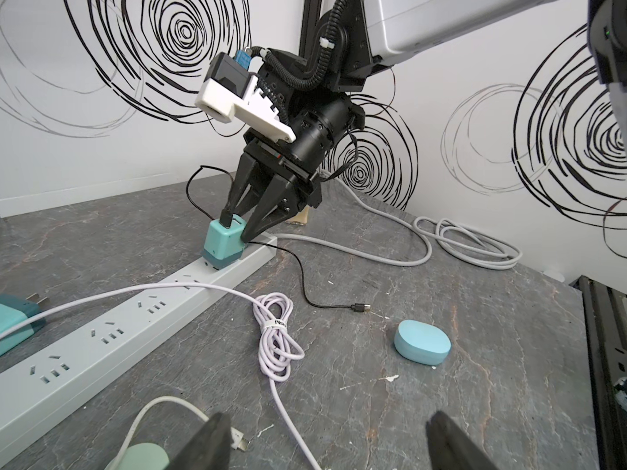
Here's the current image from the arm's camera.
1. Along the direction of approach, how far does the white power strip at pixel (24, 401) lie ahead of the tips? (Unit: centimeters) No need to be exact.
7 cm
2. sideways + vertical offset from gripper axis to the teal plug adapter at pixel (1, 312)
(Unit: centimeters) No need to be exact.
28 cm to the left, then 7 cm down
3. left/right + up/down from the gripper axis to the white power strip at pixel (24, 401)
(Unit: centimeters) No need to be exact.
21 cm to the left, then 9 cm down
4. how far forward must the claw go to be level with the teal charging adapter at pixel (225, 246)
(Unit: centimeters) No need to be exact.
22 cm
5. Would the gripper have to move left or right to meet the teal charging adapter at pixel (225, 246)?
left
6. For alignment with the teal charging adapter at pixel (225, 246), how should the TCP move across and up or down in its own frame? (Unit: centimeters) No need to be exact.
11 cm to the left, then 5 cm down
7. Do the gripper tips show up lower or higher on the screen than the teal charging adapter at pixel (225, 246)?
lower
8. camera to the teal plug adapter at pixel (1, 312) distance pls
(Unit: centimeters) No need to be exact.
26 cm
